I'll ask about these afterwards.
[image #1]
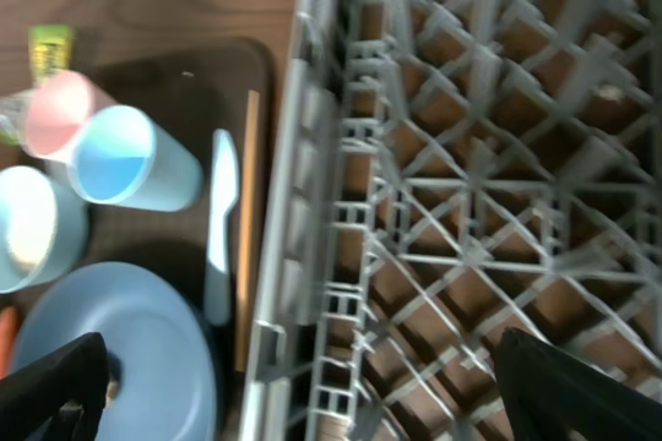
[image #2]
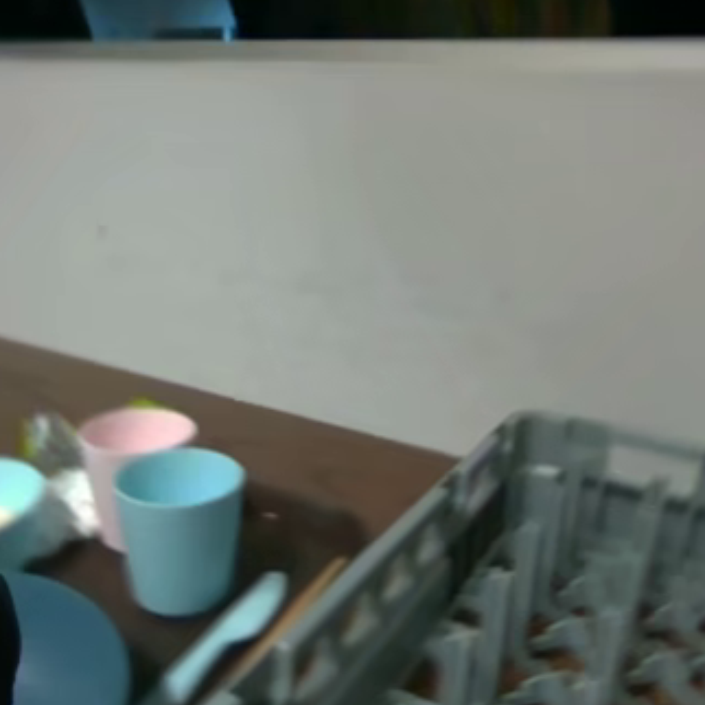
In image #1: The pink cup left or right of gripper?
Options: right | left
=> left
